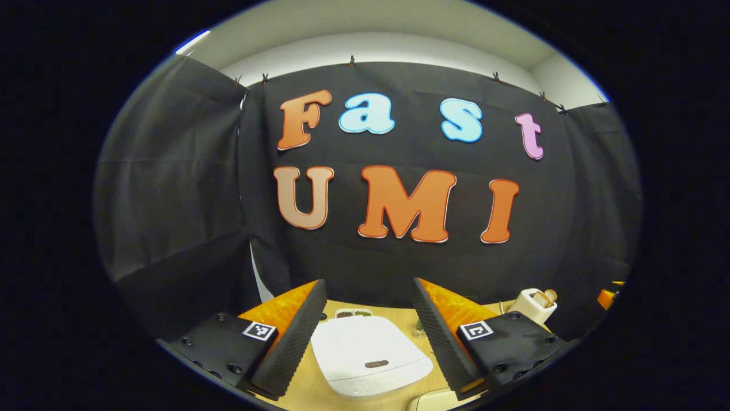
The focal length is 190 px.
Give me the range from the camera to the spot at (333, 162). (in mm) Roughly 717 millimetres from the viewpoint.
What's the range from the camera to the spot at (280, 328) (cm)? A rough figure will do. Approximately 7 centimetres.
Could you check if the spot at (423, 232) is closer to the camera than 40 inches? yes
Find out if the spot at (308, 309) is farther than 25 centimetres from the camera no
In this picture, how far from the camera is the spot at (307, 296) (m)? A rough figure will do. Close to 0.11 metres.
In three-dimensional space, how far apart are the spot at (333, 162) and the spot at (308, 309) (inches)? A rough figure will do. Looks like 27 inches.
